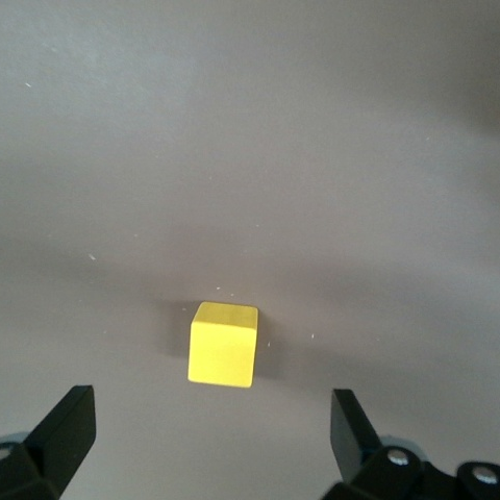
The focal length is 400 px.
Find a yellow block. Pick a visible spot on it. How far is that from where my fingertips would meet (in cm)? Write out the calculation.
Where the fingertips would meet: at (216, 398), depth ≈ 16.4 cm
Yellow block: at (223, 333), depth ≈ 29.8 cm
Forward = object depth - fingertip depth = 29.8 - 16.4 = 13.4 cm
Right of the fingertips ≈ -0.4 cm
Down from the fingertips ≈ 0.1 cm
Total distance = √(forward² + right² + down²) = √(13.4² + (-0.4)² + 0.1²) = 13.4 cm
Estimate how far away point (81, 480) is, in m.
0.392
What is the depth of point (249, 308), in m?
0.337
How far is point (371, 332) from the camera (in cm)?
34.3
